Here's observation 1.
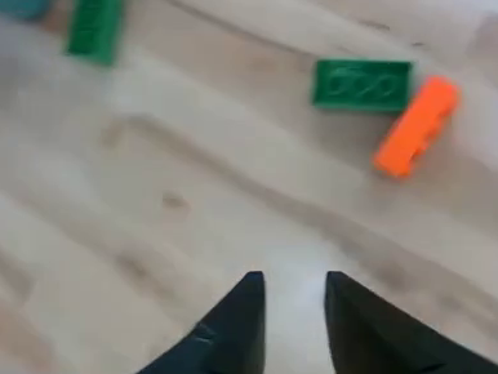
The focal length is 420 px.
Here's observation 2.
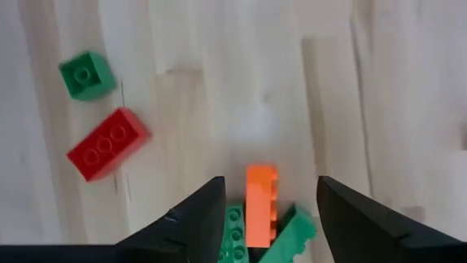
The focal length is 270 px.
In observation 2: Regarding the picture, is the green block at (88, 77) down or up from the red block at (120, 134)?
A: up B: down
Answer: A
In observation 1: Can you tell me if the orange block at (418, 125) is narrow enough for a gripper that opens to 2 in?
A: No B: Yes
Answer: B
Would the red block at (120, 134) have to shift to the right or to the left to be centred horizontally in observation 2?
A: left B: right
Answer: B
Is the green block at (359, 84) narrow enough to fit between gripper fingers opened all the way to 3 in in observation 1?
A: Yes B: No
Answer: A
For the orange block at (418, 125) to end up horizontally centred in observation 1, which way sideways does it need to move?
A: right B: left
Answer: B
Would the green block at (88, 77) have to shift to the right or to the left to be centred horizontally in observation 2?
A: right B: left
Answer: A
